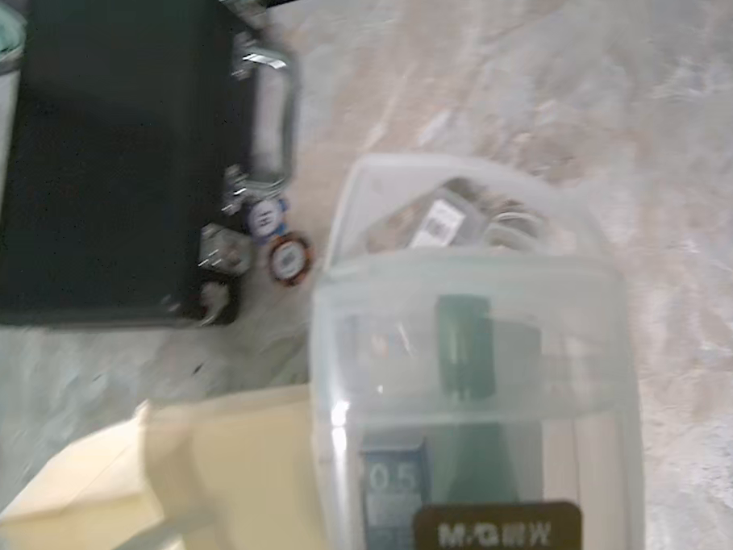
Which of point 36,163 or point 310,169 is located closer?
point 310,169

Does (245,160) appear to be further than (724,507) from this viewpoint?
Yes

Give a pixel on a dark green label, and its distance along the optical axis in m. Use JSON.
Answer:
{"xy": [499, 545], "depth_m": 0.067}

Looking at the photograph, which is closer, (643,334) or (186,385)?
(643,334)

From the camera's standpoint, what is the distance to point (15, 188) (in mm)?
527

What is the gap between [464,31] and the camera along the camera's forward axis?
0.42 meters

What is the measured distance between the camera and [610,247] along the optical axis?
334 millimetres

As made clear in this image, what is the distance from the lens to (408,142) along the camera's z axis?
42.5 centimetres

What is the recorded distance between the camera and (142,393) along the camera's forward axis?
0.49 meters

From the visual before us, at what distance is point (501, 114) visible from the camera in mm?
392

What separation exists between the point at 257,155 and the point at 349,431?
1.436 feet

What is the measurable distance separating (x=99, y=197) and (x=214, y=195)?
0.09m

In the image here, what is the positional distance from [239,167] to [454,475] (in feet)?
1.43

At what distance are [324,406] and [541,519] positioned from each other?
0.03 meters

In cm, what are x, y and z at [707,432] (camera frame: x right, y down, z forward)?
(20.1, 8.7, 28.5)

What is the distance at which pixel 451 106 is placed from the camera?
0.41m

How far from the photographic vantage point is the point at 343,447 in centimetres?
7.6

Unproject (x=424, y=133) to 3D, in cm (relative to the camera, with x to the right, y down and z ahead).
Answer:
(4.8, -10.1, 42.0)
